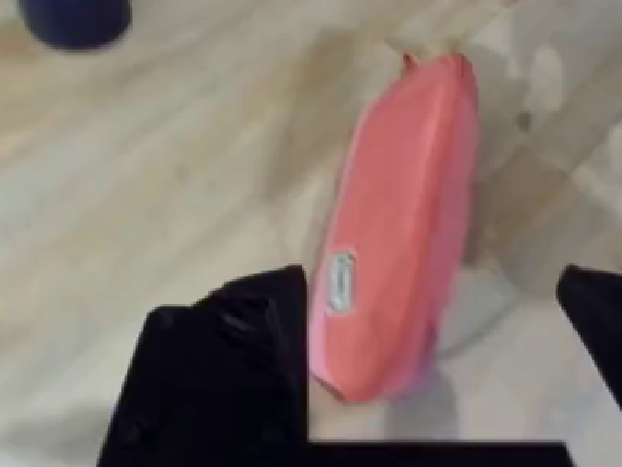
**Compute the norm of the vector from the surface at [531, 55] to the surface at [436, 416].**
314 mm

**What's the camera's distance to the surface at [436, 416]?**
357 mm

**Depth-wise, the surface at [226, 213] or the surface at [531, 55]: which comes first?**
The surface at [226, 213]

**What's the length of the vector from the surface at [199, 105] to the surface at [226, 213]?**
85 mm

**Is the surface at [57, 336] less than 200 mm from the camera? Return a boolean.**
False

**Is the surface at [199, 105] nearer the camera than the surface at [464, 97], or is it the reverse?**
The surface at [464, 97]

